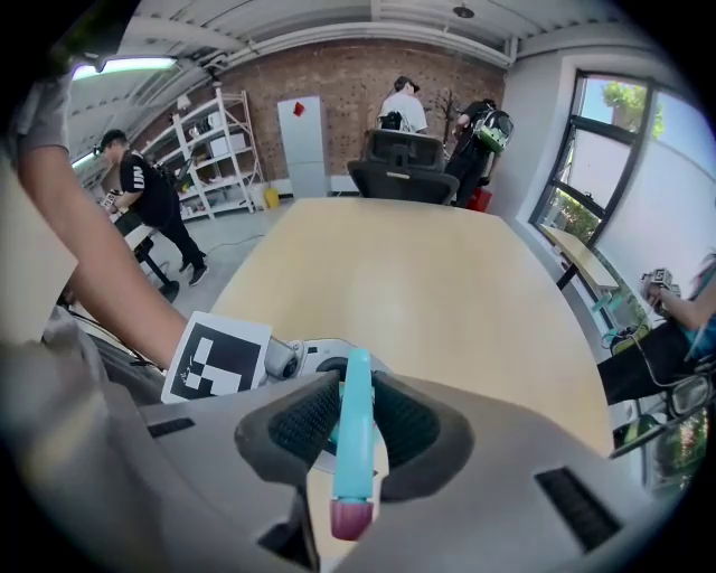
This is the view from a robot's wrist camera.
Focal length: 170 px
From the viewpoint of this photo, the surface at [232, 236] is 6.6 ft away.
Between the surface at [294, 266] and the surface at [239, 191], the one that lies farther from the camera is the surface at [239, 191].
Seen from the camera, the surface at [231, 181] lies at a depth of 6.5 ft.
Of the surface at [225, 163] and the surface at [424, 214], the one in front from the camera's view is the surface at [424, 214].
The camera sees the surface at [490, 319] at a depth of 1.1 ft.
